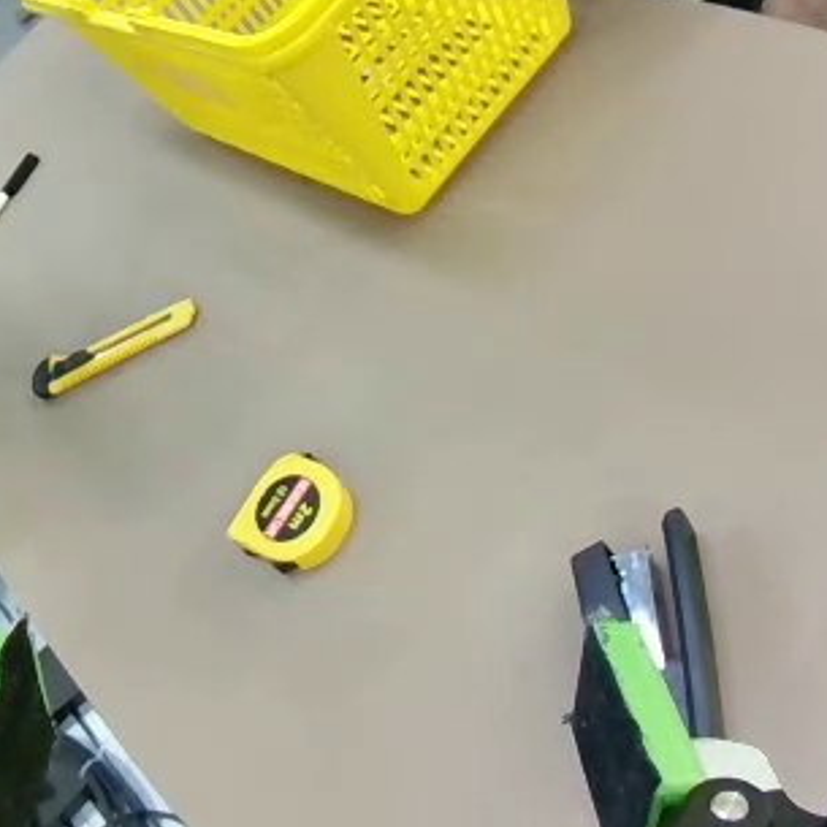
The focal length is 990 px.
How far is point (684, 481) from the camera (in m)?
0.440
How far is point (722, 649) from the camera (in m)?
0.387
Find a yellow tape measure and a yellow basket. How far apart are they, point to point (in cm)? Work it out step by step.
Yellow tape measure: pixel (294, 519), depth ~ 51.7 cm
Yellow basket: pixel (307, 55), depth ~ 48.5 cm
Offset in the image plane ~ 23.9 cm
Depth offset = 51.7 - 48.5 = 3.2 cm
Distance = sqrt(offset in the image plane**2 + depth offset**2) = sqrt(23.9**2 + 3.2**2) = 24.1 cm
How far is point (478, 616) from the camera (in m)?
0.456
